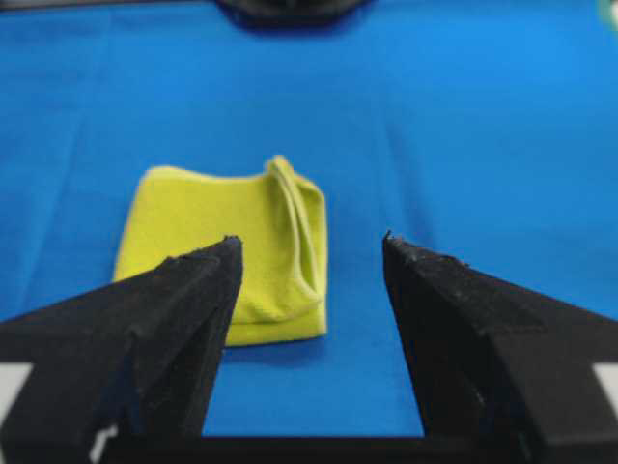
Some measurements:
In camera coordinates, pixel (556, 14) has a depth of 0.635 m.
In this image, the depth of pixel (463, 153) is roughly 0.503 m.
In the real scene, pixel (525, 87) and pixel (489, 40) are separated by 0.081 m, point to point.
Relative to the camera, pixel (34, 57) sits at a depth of 0.616 m.
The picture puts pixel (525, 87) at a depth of 0.558 m.
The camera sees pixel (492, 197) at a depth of 0.468 m.
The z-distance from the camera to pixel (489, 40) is 0.610 m.
